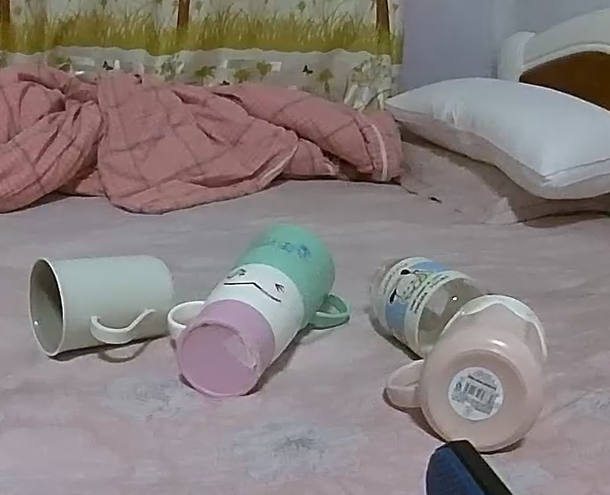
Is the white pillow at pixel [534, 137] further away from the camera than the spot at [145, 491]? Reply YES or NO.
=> YES
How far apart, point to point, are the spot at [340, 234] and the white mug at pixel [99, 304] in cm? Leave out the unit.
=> 49.7
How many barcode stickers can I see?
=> Just one
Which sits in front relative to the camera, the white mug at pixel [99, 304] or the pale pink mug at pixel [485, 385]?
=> pale pink mug
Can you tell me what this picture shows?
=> Several pastel mugs and a clear container with a printed label lie on their sides on a bed, with a crumpled pink quilt and a white pillow behind them.
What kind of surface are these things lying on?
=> They are lying on a bed covered with a pale pink sheet.
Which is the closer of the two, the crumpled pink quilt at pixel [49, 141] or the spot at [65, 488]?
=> spot at [65, 488]
